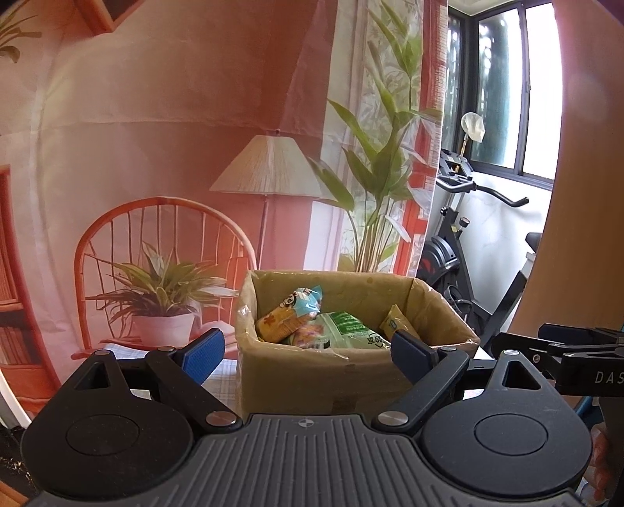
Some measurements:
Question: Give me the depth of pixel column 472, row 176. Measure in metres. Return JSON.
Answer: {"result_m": 1.301}

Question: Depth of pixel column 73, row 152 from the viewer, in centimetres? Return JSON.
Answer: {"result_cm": 36.3}

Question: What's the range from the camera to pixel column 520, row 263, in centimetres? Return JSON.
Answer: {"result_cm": 114.8}

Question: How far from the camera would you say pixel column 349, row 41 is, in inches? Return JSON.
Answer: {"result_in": 19.7}

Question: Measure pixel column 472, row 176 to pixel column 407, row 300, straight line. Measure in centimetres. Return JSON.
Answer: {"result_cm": 119.2}

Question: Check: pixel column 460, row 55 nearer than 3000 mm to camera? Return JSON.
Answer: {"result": true}

